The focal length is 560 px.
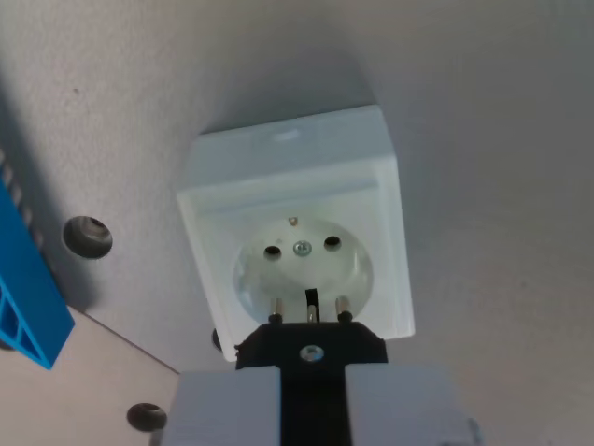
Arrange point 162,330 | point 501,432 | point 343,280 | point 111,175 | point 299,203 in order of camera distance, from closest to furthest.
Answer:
point 299,203
point 343,280
point 111,175
point 162,330
point 501,432

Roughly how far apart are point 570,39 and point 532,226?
0.212 ft

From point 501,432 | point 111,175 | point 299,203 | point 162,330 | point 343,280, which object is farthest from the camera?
point 501,432

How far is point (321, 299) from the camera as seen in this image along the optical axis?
0.182 meters

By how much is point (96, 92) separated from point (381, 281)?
0.359 ft

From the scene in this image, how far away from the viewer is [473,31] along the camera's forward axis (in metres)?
0.179

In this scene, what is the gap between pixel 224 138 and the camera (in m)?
0.187

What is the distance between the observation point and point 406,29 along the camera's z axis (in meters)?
0.179

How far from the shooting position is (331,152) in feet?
0.522

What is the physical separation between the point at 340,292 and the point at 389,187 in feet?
0.136

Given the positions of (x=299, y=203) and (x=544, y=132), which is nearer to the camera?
(x=299, y=203)

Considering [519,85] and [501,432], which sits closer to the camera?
[519,85]

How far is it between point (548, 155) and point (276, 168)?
99mm

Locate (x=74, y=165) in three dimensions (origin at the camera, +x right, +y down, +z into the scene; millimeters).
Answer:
(-76, -20, 200)

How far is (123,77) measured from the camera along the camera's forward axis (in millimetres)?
186

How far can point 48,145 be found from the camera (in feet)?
0.647

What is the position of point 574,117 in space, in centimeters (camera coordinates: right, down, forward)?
(9.1, -3.5, 19.1)

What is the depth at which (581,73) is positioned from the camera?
184 millimetres

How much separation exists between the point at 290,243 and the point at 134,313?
86 millimetres

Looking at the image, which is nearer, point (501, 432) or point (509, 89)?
point (509, 89)

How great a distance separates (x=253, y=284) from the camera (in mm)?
172

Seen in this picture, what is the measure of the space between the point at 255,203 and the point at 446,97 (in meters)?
0.078

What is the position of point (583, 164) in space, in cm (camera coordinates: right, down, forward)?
(9.7, -2.0, 19.8)
